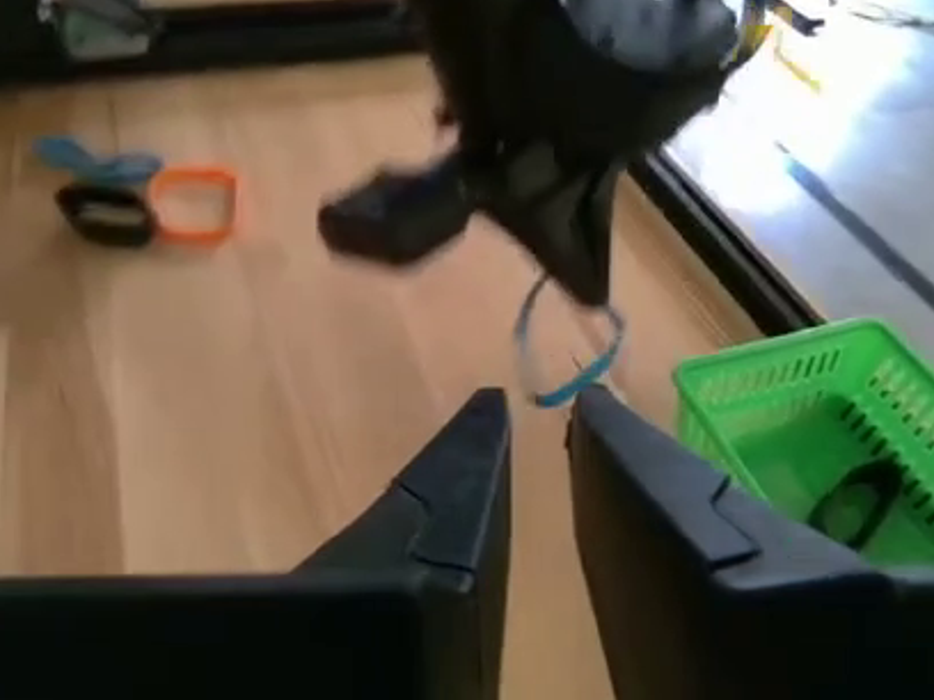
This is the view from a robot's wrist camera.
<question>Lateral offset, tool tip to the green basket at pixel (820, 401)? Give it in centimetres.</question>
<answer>That's 15.0cm right.</answer>
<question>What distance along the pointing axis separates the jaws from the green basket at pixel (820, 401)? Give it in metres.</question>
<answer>0.211m ahead.</answer>
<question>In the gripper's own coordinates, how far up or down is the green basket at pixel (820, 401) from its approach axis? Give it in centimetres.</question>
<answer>Move the gripper 11.5cm down.</answer>
